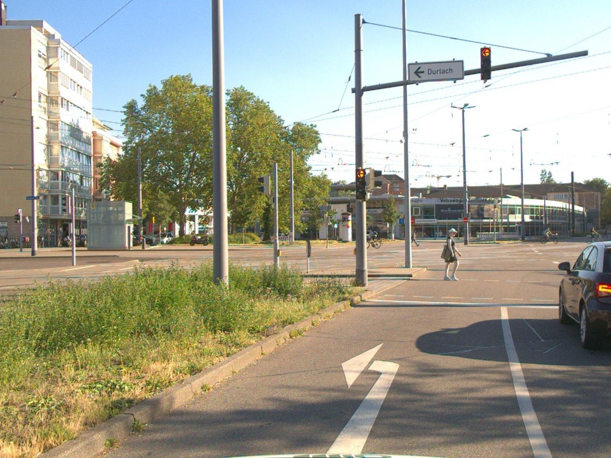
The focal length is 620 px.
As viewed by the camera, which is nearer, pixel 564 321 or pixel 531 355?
pixel 531 355

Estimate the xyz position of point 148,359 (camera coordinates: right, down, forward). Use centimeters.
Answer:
(-174, 138, 687)

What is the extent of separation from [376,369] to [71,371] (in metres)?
3.21

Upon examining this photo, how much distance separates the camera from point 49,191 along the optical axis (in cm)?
7119

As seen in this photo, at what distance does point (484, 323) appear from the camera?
1040 centimetres

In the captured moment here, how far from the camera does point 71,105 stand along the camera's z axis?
75.4 m

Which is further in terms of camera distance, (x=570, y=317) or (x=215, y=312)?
(x=570, y=317)

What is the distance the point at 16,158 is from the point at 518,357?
225ft

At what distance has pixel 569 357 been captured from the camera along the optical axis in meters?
7.65

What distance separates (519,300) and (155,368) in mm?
9821

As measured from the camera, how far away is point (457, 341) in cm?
859

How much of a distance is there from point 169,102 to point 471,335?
68394 millimetres

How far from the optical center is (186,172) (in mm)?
72165

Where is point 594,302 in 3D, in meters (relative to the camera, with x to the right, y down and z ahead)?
(3.78, 0.92, 8.05)

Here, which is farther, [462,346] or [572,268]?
[572,268]

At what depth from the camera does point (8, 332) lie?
21.8 feet

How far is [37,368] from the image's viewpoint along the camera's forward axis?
6514 mm

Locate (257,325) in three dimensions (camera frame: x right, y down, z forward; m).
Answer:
(-0.71, 1.35, 9.04)

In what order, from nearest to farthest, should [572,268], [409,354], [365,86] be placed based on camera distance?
[409,354]
[572,268]
[365,86]

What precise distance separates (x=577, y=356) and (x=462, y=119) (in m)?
58.9

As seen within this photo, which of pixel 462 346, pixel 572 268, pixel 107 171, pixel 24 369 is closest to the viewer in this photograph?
pixel 24 369

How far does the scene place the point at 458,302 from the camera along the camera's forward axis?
44.4 ft

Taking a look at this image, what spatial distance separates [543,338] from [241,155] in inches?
2756
